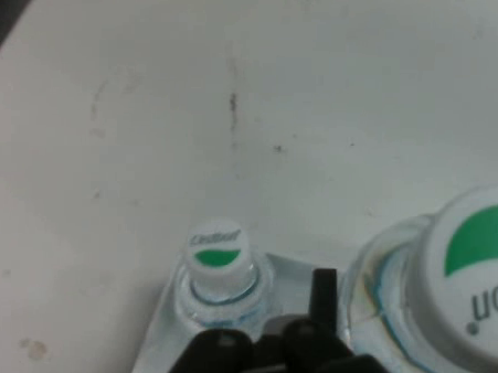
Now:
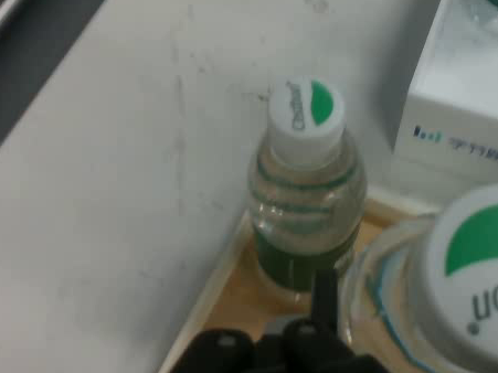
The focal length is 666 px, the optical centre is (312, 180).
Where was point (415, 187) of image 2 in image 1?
out of view
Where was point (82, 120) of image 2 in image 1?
out of view
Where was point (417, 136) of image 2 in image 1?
out of view
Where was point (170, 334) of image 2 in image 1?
out of view
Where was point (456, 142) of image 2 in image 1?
out of view
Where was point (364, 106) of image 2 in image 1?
out of view
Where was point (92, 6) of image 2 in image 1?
out of view
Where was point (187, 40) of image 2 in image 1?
out of view
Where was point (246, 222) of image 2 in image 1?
out of view
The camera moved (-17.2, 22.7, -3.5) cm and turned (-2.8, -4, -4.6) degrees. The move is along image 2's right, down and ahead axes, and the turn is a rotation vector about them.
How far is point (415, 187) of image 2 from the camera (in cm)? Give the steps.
In image 1: out of view, so can't triangulate
Estimated depth: about 46.3 cm
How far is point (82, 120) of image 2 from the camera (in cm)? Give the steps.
In image 1: out of view, so can't triangulate
Estimated depth: about 48.7 cm
